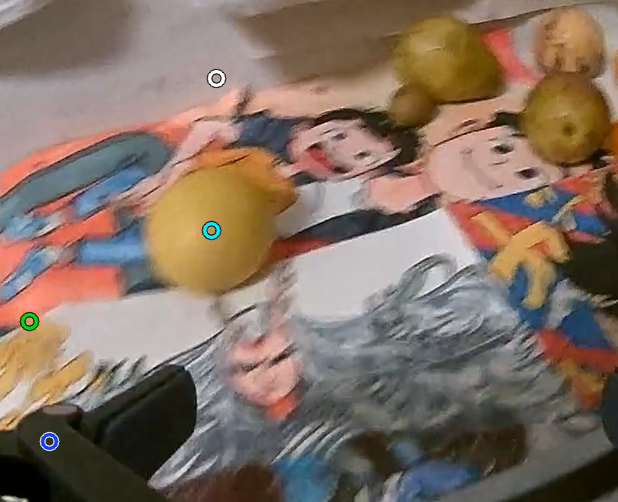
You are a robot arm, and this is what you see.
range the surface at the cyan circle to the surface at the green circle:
0.10 metres
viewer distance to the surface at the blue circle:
0.09 metres
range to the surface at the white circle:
0.40 metres
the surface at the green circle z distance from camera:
0.28 metres
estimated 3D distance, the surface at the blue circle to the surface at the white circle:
0.34 metres
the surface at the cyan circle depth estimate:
0.28 metres
